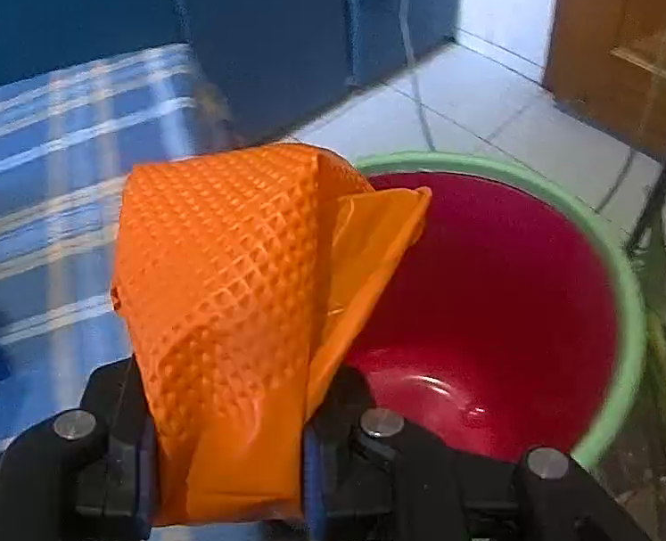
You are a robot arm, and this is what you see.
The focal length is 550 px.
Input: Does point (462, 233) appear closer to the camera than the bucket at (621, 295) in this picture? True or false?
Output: false
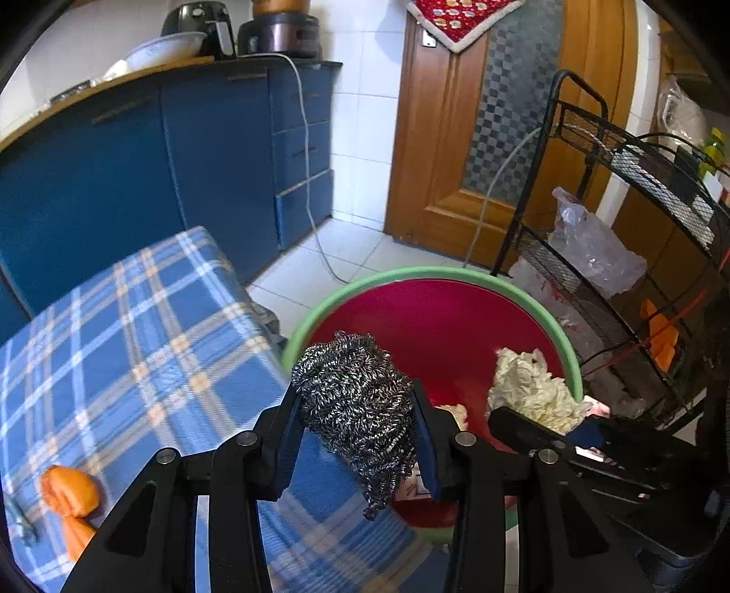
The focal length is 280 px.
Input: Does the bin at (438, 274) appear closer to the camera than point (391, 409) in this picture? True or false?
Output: false
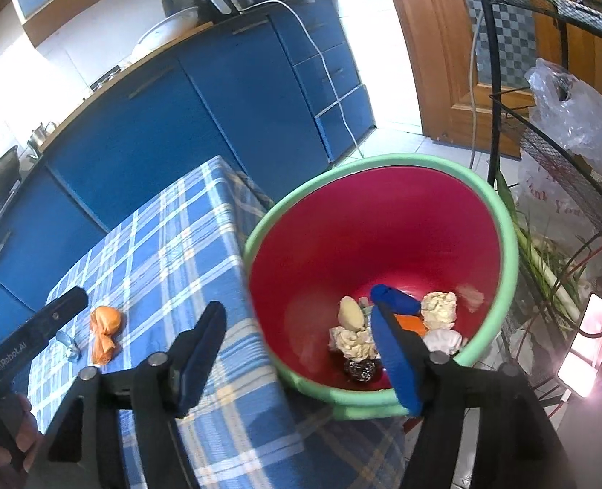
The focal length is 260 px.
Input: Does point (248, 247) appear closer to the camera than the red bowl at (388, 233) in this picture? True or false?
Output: true
